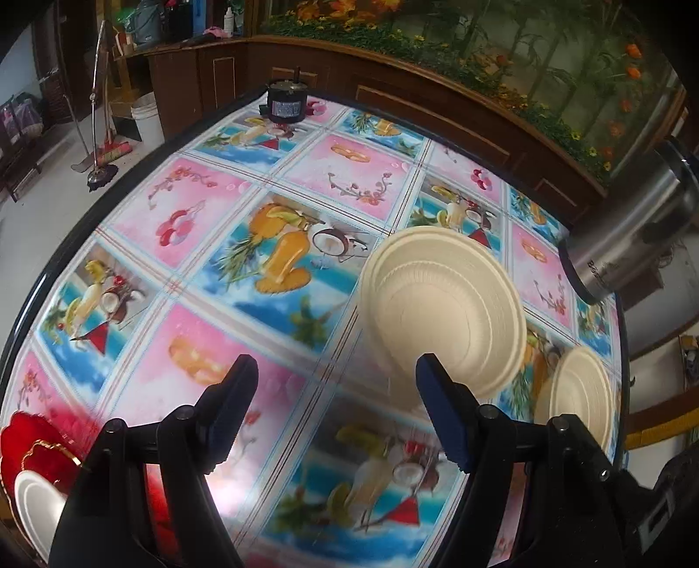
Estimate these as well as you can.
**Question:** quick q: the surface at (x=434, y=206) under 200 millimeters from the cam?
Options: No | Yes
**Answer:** No

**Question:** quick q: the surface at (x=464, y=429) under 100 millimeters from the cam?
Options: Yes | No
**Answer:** Yes

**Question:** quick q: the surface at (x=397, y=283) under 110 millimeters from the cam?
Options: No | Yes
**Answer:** No

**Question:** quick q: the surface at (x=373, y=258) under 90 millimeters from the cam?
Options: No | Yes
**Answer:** No

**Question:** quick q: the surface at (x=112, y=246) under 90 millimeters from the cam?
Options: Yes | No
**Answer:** No

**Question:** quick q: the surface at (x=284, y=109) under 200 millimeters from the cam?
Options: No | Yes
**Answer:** No

